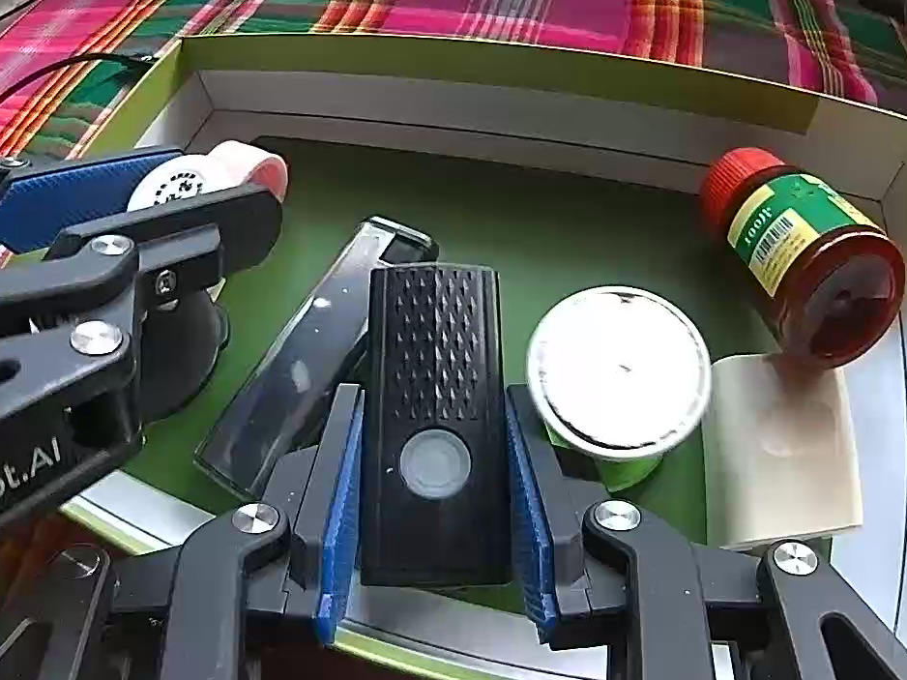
1. A sideways reach starts at the round white lid and ends at the red-lidded brown jar. Which image direction is that, left or right? Return JSON.
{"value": "right"}
2. If the round white lid were moved slightly leftward in the frame, would it get farther from the red-lidded brown jar in the image? Return JSON.
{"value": "yes"}
3. Ranked by vertical place in the image, with rank 1 nearest the top edge, which of the black remote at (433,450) or the red-lidded brown jar has the higher-numbered rank? Return JSON.
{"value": "the black remote"}
